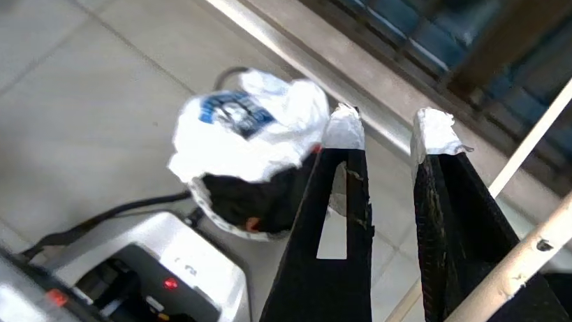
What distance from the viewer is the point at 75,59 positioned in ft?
4.828

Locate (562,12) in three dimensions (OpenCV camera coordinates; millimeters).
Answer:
(477, -255, 709)

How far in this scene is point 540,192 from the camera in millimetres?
1100

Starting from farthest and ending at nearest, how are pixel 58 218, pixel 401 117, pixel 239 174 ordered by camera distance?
pixel 58 218 > pixel 401 117 > pixel 239 174

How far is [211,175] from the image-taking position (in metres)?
1.110

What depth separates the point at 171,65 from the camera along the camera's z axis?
1.474 m

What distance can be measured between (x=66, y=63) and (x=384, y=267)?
44.90 inches

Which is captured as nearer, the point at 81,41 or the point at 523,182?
the point at 523,182

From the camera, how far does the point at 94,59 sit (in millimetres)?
1471

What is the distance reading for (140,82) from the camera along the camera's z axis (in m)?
1.459

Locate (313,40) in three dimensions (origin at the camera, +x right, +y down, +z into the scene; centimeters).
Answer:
(8.0, -32.0, 120.2)

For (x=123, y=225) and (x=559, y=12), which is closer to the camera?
(x=559, y=12)

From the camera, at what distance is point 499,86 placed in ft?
3.289

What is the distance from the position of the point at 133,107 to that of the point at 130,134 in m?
0.086

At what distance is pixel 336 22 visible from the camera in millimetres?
1176

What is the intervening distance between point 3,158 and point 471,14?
1.309 m

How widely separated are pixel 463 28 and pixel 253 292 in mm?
859

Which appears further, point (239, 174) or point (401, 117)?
point (401, 117)

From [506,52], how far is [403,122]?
0.348 m

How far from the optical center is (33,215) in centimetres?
136.1

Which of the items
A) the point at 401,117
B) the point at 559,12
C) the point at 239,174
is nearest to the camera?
the point at 559,12

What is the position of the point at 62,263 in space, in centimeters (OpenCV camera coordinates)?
(-48.0, 22.4, 108.1)

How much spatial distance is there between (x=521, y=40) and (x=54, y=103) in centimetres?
128.9
